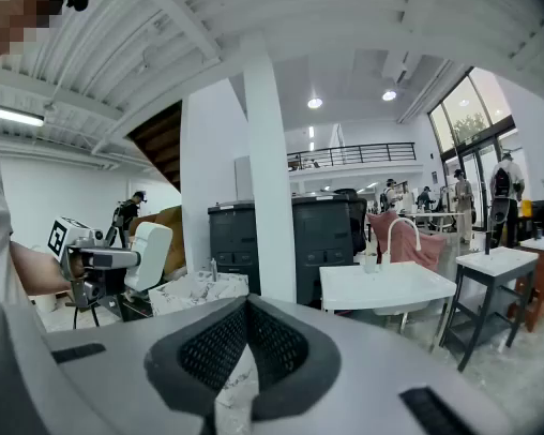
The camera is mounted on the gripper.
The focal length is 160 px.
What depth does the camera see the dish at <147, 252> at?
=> approx. 20.9 cm
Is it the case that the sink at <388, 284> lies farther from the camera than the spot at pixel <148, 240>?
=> yes
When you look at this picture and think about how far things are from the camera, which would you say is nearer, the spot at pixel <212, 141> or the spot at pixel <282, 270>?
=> the spot at pixel <282, 270>
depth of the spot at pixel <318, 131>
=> approx. 650.0 cm
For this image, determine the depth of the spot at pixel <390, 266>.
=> approx. 94.2 cm
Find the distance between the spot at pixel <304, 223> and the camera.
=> approx. 124.4 cm
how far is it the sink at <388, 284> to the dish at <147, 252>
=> approx. 111.8 cm
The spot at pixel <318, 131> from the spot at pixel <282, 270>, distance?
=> approx. 713.7 cm
